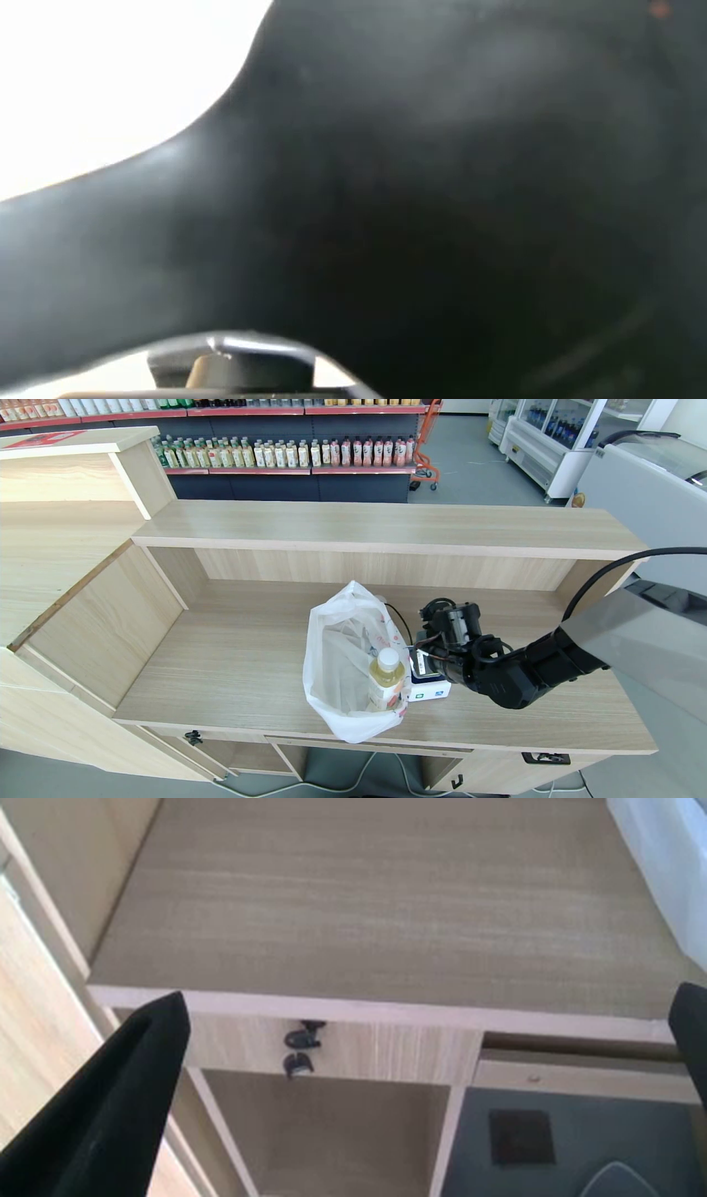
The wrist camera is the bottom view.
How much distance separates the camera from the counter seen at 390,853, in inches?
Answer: 21.4 inches
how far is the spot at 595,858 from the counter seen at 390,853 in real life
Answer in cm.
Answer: 17.3 centimeters
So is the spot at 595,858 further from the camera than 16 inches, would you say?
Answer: yes
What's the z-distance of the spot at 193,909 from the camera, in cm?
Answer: 50.4 centimeters
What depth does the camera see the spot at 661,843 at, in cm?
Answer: 45.7 centimeters
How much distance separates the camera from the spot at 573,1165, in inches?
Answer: 40.9 inches
